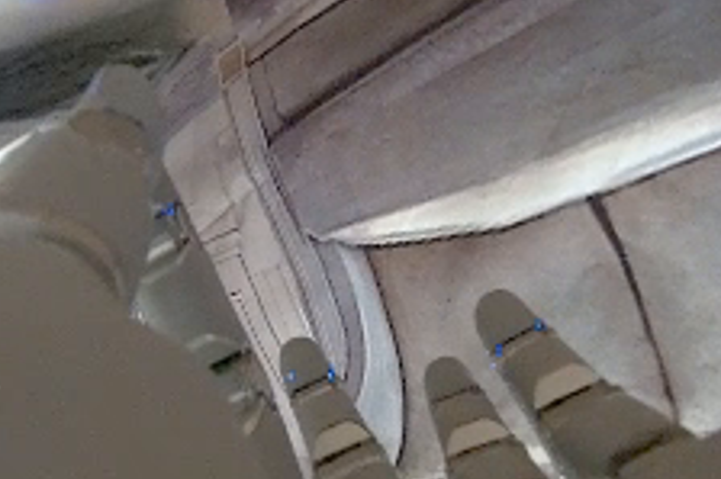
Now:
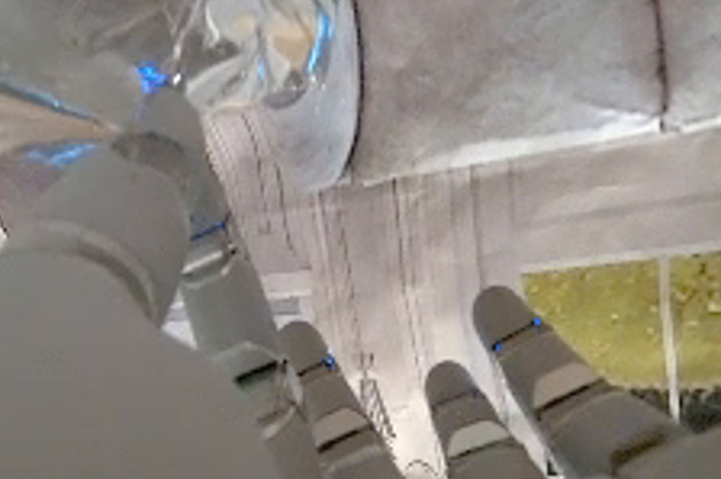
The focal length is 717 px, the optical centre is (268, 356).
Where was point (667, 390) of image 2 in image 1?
out of view
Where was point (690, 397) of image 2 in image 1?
out of view
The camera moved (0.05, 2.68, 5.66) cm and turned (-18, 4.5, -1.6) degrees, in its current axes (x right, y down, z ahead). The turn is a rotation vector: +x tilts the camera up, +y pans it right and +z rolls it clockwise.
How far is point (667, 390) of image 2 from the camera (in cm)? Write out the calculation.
Match in image 1: out of view, so can't triangulate
Estimated depth ≈ 40.3 cm
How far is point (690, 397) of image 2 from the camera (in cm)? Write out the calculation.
Match in image 1: out of view, so can't triangulate
Estimated depth ≈ 39.7 cm
